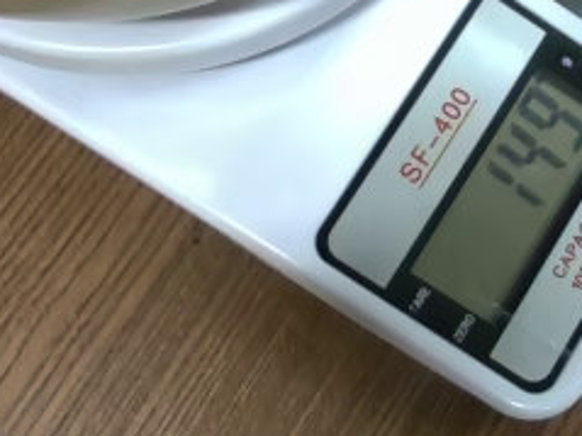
The breadth of the display is about 0.7 inches.
The maximum extent of the display is roughly 2.0 inches.
The image puts the display at a depth of 6.5 inches.
As the crow flies, the scale at column 439, row 113 to the display at column 536, row 154 is 0.9 inches.
